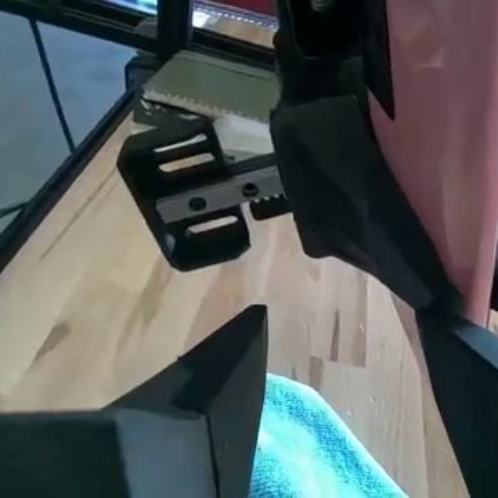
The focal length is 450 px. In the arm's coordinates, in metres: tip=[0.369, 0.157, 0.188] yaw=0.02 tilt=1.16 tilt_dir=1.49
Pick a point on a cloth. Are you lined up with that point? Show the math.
Cloth: pixel (316, 443)
Spot straight below the gripper: below the image
Error right in the image ~ 0.035 m
Error up in the image ~ 0.052 m
Image right, in the arm's axes = (cos(yaw), sin(yaw)) = (cos(0.02), sin(0.02)) = (1.000, 0.020)
Image up, in the arm's axes = (-sin(yaw), cos(yaw)) = (-0.020, 1.000)
Move = error right * image right + error up * image up = 0.035 * (1.000, 0.020) + 0.052 * (-0.020, 1.000) = (0.034, 0.053) m
Target = tip + move = (0.369, 0.157) + (0.034, 0.053) = (0.403, 0.210) m
Distance to move = sqrt(0.034**2 + 0.053**2) = 0.063 m
Lined up (within 0.02 m)? 0.063 >= 0.02, so no
